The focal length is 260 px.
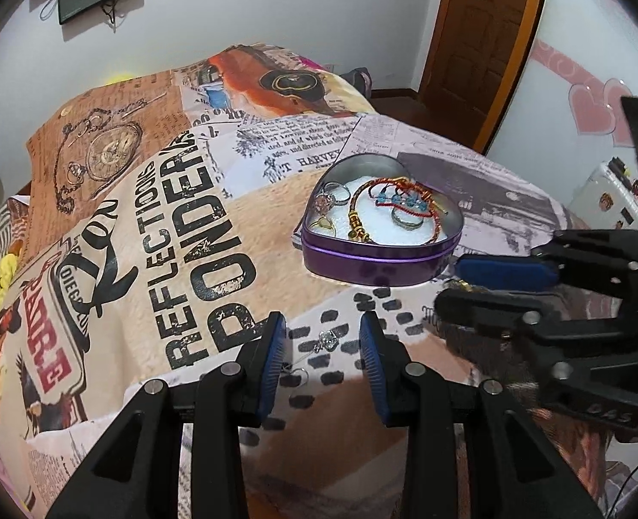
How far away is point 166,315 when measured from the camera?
133mm

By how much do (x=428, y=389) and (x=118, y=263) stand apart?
0.668 feet

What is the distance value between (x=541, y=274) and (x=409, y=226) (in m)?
0.087

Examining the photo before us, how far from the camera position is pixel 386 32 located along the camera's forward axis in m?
1.250

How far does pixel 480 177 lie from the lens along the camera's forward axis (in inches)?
8.28

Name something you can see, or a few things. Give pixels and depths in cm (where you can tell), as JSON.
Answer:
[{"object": "small silver jewel", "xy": [328, 339], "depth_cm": 13.7}, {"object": "purple heart-shaped tin", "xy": [384, 264], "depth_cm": 14.1}, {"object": "thin wire hoop", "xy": [300, 374]}, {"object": "blanket", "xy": [152, 234], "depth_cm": 17.0}]

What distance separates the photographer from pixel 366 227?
0.159m

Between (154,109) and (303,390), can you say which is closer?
(303,390)

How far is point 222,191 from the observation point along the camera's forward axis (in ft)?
0.649

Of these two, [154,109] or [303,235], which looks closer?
[303,235]

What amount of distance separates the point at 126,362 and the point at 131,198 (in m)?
0.145

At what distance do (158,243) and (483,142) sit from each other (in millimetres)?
1280

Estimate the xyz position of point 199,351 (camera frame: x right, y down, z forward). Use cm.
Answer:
(-6.4, 5.0, 12.5)

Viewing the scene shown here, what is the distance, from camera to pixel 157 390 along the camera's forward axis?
6.3 cm

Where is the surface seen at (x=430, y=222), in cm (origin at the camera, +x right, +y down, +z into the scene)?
(7.2, -2.4, 15.7)

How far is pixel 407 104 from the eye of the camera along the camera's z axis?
5.681 feet

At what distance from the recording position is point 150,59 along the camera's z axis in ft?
2.510
